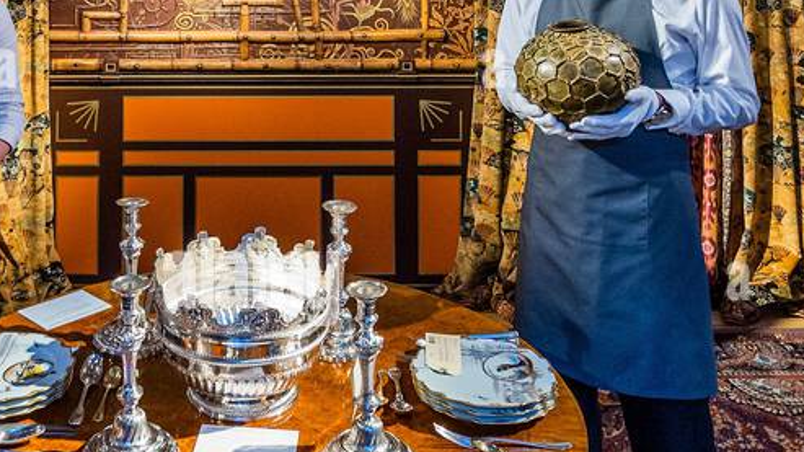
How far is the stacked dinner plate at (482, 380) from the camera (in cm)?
188.0
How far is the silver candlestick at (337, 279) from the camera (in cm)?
210.9
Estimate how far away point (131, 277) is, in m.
1.98
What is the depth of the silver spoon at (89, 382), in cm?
204.9
